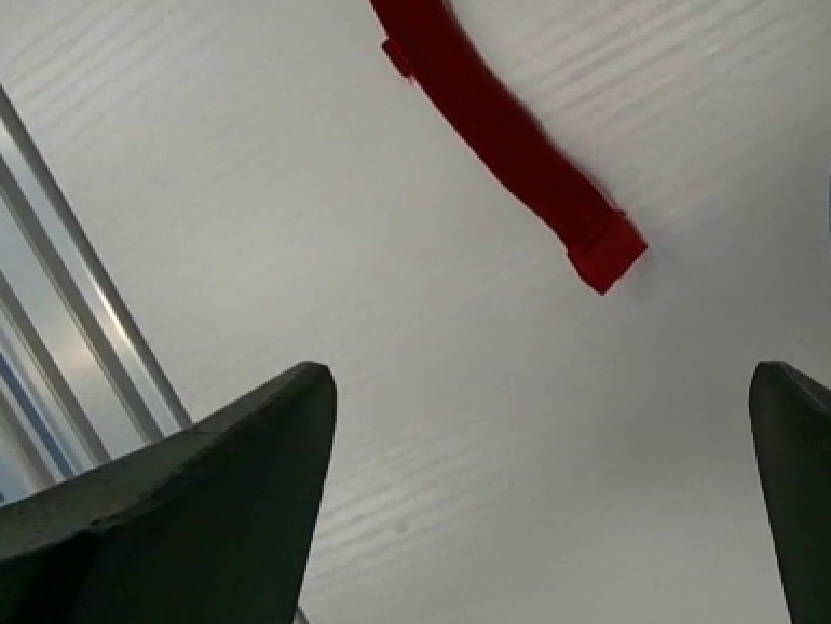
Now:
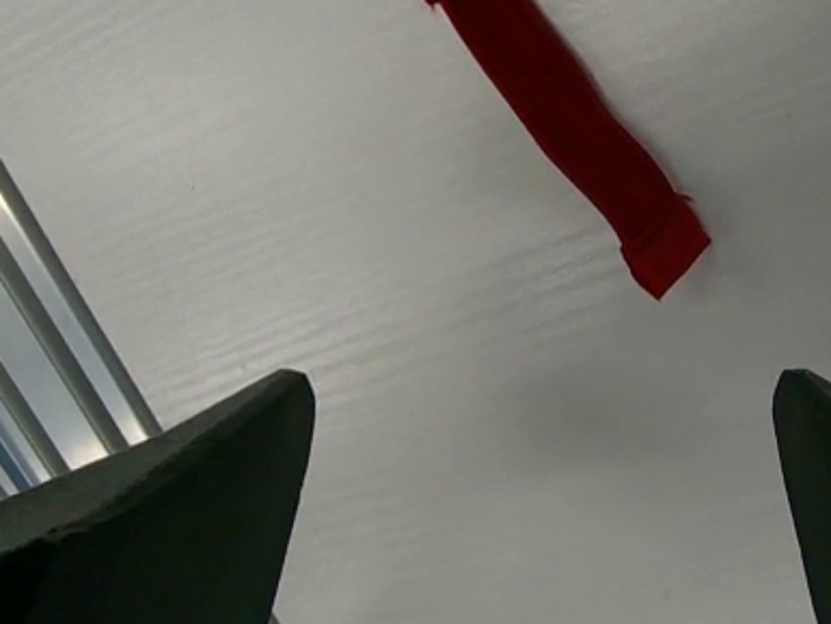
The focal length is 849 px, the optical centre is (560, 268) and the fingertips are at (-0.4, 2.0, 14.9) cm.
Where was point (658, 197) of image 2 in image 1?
[597, 212]
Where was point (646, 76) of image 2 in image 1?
[580, 122]
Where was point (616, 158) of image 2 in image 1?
[560, 184]
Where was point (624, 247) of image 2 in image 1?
[570, 252]
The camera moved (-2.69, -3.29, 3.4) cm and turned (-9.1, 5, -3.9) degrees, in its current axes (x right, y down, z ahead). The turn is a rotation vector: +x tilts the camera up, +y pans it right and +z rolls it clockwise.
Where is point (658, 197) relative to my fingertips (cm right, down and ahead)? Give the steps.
Same point in image 1: (597, 212)
Lens distortion: small
Without the rotation = (597, 212) rotated by (9.1, -5, 3.9) degrees = (531, 74)
Parallax in x = 531 - 658 = -127 px
Pixels from centre = 531 - 560 = -29 px
Depth = (focal length · move right - pixels from centre · move ahead) / parallax = (849 · (-2.69) - (-29) · 3.4) / (-127) = (-2283.81 - (-98.6)) / (-127) = -2185.21 / (-127) = 17.2 cm
Right of the camera = (x - centre x) · depth / focal length = (658 - 560) · 17.2 / 849 = 2.0 cm
Down from the camera = (y - centre y) · depth / focal length = (197 - 268) · 17.2 / 849 = -1.4 cm
Offset = (right, down, depth) - fingertips = (2.0, -1.4, 17.2) - (-0.4, 2.0, 14.9) = (2.4, -3.4, 2.3) cm
Between the fingers? no
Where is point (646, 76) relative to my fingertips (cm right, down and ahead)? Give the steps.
Same point in image 1: (580, 122)
Lens distortion: small
Without the rotation = (580, 122) rotated by (9.1, -5, 3.9) degrees = (520, -23)
Parallax in x = 520 - 646 = -126 px
Pixels from centre = 520 - 560 = -40 px
Depth = (focal length · move right - pixels from centre · move ahead) / parallax = (849 · (-2.69) - (-40) · 3.4) / (-126) = (-2283.81 - (-136)) / (-126) = -2147.81 / (-126) = 17.0 cm
Right of the camera = (x - centre x) · depth / focal length = (646 - 560) · 17.0 / 849 = 1.7 cm
Down from the camera = (y - centre y) · depth / focal length = (76 - 268) · 17.0 / 849 = -3.8 cm
Offset = (right, down, depth) - fingertips = (1.7, -3.8, 17.0) - (-0.4, 2.0, 14.9) = (2.1, -5.8, 2.1) cm
Between the fingers? no
